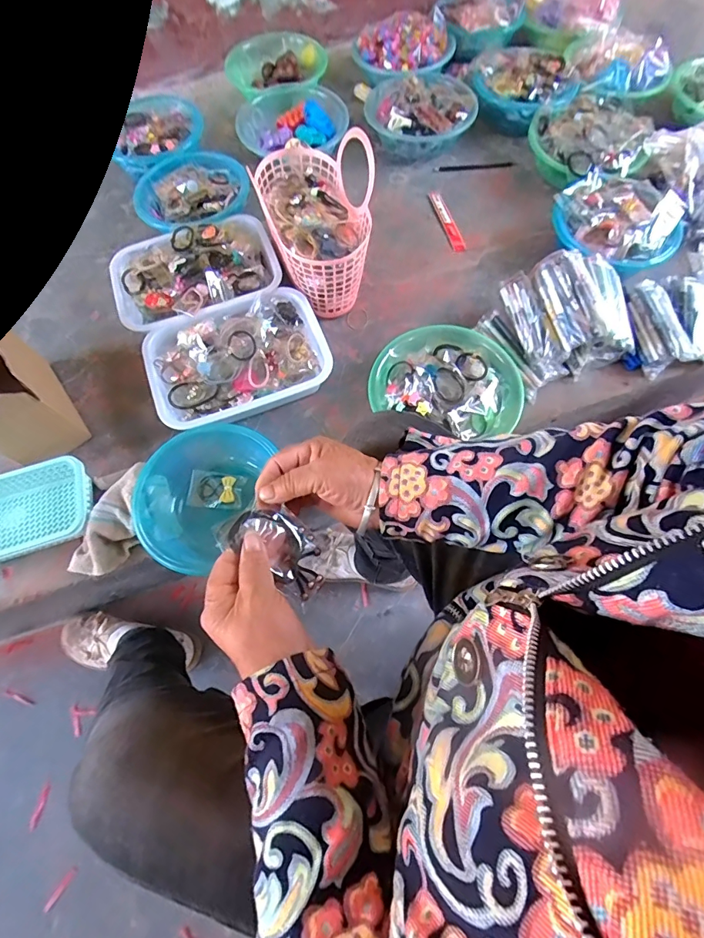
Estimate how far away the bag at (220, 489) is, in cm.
70.5
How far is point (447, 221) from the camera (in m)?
0.920
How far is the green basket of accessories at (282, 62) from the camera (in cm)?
108.9
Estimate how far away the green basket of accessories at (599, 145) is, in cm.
93.2
